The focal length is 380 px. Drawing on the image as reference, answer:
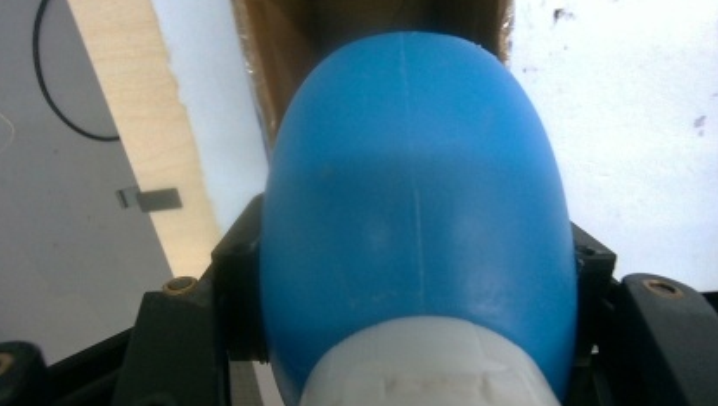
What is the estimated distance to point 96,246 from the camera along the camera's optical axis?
1.074m

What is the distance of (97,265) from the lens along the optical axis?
43.26 inches

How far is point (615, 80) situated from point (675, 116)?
0.058 meters

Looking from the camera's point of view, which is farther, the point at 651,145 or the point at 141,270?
the point at 141,270

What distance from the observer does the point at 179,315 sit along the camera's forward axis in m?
0.063

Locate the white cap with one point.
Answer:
(431, 377)

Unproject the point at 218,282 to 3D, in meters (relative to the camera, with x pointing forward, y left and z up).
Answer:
(0.076, 0.029, -0.016)

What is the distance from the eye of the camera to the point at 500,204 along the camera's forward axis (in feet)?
0.217

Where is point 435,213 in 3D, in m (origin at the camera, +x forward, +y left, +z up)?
(0.064, -0.013, -0.002)

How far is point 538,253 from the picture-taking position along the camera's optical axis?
2.64 inches

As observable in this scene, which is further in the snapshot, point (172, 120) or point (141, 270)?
point (141, 270)

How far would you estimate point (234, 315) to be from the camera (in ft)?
0.258

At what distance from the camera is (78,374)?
6.4 cm

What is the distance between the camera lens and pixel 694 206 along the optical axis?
31.6 centimetres

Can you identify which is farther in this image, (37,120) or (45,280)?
(45,280)

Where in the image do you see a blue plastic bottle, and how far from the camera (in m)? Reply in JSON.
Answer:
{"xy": [417, 209], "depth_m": 0.064}

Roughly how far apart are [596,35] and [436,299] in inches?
11.84

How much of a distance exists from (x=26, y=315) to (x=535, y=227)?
1.605 m

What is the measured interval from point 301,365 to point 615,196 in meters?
0.340
